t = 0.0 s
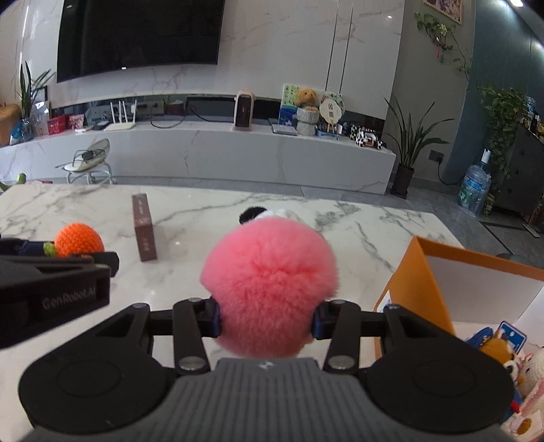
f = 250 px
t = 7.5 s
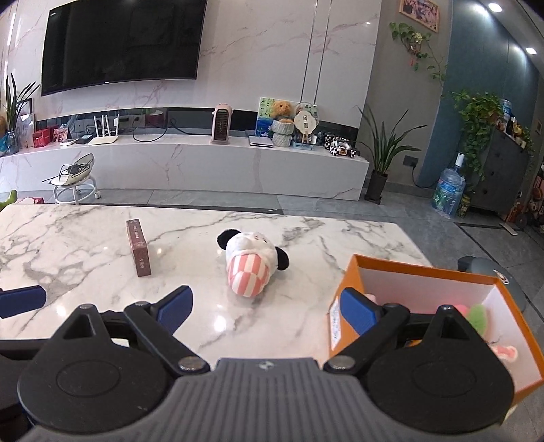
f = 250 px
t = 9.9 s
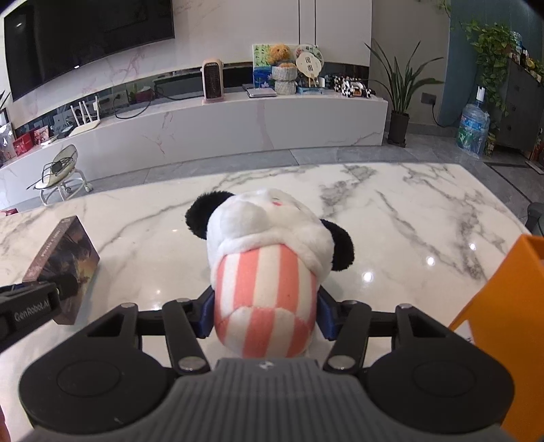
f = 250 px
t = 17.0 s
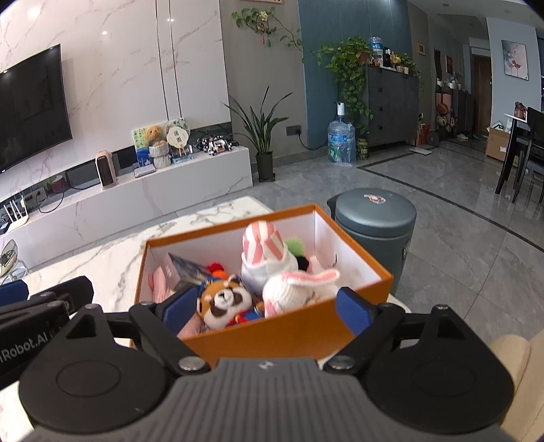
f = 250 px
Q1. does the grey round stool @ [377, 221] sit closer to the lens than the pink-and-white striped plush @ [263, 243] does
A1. Nope

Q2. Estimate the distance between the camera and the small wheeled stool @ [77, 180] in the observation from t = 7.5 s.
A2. It's about 1.15 m away.

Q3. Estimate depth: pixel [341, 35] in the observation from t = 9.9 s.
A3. It's about 1.19 m away.

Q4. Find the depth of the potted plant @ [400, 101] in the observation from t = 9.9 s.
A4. 1.35 m.

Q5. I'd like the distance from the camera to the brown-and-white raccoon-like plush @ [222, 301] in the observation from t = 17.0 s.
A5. It's about 0.31 m away.

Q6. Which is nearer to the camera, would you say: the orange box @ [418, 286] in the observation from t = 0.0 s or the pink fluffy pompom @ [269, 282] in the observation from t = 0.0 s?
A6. It looks like the pink fluffy pompom is nearer.

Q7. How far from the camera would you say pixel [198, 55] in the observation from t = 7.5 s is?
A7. 1.24 m, roughly.

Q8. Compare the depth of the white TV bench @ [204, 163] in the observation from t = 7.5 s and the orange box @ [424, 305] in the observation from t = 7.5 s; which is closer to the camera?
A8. The closer one is the orange box.

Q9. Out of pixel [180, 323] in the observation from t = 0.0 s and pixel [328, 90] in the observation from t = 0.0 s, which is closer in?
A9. It looks like pixel [180, 323] in the observation from t = 0.0 s is nearer.

